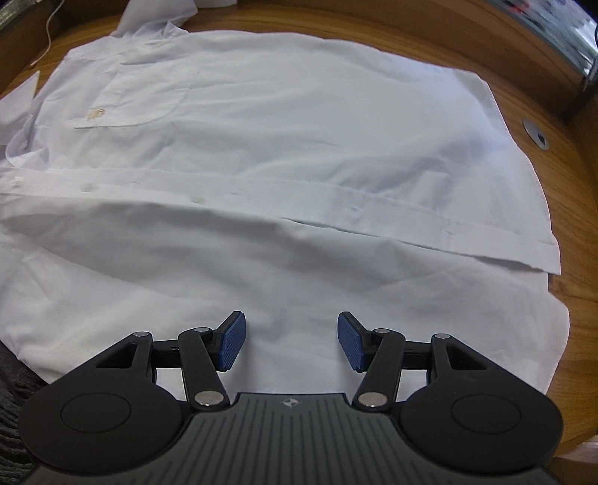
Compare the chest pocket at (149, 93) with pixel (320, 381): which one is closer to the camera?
pixel (320, 381)
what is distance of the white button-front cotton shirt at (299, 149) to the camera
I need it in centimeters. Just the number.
20.7
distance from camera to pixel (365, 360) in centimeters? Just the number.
9.0
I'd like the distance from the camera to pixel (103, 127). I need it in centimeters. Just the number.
21.6
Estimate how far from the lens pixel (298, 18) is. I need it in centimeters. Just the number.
30.5
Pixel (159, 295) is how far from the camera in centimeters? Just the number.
16.9
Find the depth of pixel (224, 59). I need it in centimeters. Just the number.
25.1
